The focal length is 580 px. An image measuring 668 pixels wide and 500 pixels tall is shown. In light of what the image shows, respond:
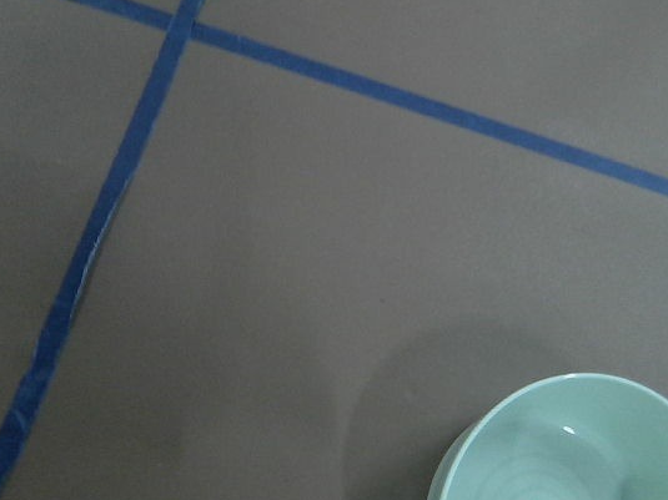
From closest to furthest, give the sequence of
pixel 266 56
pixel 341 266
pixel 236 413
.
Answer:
pixel 236 413, pixel 341 266, pixel 266 56

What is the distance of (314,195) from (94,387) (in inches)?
4.66

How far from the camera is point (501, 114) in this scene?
0.946 ft

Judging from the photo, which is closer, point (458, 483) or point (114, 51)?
point (458, 483)

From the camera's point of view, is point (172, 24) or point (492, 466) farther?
point (172, 24)

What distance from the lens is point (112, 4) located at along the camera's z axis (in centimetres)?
27.0

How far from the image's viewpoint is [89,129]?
0.252 m

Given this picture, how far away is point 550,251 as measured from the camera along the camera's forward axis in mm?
272

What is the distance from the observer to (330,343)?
24.3 centimetres

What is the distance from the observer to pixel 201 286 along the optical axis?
0.791 ft

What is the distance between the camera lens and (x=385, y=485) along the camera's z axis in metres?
0.231

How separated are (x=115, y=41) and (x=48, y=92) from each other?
0.122ft

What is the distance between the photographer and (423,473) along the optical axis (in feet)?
0.771

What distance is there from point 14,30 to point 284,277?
0.158 m

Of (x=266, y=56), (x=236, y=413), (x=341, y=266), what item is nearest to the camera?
(x=236, y=413)

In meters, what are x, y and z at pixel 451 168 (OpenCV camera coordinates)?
(0.056, -0.039, 0.275)

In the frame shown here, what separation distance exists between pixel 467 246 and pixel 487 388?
0.065 meters

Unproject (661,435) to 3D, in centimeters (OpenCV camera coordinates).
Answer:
(13.4, 7.6, 22.9)

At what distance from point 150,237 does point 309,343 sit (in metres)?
0.079

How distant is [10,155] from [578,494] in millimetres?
274

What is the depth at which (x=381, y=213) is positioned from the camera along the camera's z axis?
0.863 ft

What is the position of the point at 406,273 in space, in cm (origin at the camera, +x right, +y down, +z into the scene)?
(3.2, 1.1, 25.7)
